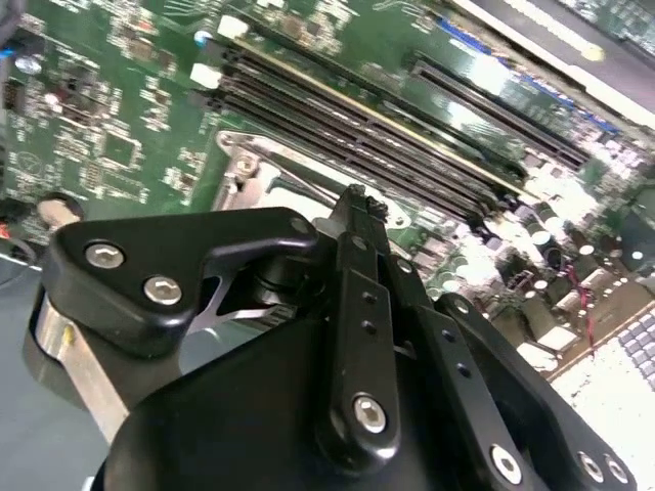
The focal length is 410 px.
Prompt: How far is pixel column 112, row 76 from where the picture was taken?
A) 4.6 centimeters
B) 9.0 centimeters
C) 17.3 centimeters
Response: C

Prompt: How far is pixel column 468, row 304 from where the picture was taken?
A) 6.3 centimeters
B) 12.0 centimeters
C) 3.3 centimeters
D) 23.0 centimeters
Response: B

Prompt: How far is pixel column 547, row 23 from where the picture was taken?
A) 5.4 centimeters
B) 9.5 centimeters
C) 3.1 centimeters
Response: B

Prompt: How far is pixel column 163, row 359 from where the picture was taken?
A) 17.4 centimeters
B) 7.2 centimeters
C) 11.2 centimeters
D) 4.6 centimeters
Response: B

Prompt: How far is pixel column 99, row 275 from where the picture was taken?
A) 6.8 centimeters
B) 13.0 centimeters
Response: A

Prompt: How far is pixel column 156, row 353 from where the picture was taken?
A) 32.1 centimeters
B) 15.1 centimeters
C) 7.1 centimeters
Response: C

